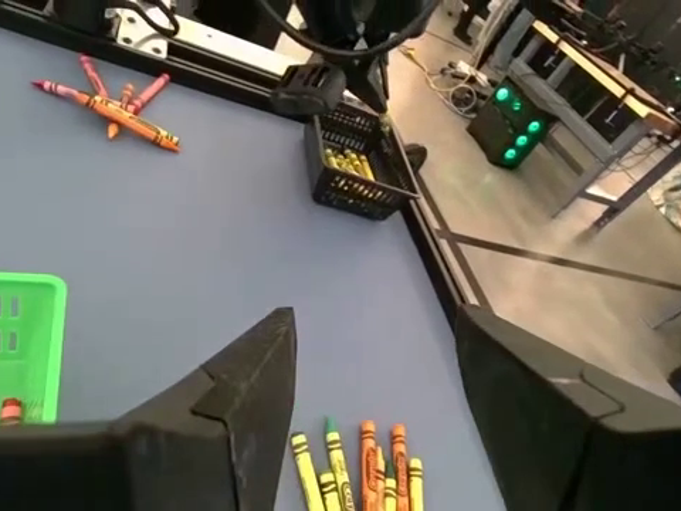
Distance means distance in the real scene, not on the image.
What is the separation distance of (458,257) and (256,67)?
175.0 centimetres

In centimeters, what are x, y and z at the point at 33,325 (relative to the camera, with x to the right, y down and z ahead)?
(-15.7, 3.6, 23.1)

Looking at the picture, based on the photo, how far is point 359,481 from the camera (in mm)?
287

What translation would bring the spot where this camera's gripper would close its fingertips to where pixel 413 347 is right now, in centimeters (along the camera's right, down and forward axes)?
(5.4, 6.0, 28.6)

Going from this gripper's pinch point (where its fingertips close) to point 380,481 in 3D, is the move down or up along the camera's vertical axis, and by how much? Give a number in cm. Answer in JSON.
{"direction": "down", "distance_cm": 12.2}

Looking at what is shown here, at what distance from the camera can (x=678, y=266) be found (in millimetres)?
3593

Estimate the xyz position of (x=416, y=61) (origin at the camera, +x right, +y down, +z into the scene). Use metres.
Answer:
(0.664, -1.699, 4.034)

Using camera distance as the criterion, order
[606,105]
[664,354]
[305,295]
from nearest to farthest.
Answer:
[305,295], [664,354], [606,105]

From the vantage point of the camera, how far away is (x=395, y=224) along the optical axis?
515 mm

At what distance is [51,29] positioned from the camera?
1.452 feet

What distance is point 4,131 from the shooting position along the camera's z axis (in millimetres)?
348

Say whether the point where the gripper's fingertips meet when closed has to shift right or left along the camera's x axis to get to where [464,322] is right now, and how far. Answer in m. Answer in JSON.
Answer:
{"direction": "right", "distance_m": 0.018}

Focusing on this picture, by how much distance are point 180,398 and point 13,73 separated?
464 mm

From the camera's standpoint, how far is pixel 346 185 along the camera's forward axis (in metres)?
0.456

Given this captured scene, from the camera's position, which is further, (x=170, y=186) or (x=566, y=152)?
(x=566, y=152)

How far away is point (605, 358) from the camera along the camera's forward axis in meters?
2.163

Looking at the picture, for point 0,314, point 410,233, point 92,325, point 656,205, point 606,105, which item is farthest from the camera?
point 656,205

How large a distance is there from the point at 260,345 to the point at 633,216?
4655 mm

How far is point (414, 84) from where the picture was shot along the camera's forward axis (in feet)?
12.282

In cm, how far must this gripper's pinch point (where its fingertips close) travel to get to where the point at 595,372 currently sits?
4.9

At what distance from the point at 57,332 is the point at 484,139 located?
11.390ft

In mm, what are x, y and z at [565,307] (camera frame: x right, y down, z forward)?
(1125, 259, 2324)

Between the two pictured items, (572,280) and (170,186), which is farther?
(572,280)

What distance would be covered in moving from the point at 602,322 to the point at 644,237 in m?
1.795

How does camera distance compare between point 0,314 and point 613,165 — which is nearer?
point 0,314

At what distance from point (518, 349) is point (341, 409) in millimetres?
257

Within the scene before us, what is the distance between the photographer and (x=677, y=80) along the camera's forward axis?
308.3cm
